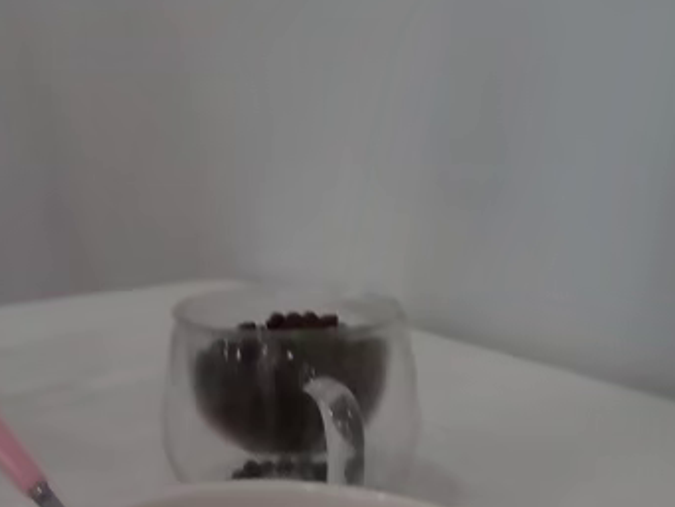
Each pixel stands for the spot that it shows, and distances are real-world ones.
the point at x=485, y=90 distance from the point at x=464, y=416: 186 mm.
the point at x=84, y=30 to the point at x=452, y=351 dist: 410 mm.
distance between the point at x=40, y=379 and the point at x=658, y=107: 337 mm.
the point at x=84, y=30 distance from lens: 895 mm.
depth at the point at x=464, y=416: 560 mm.
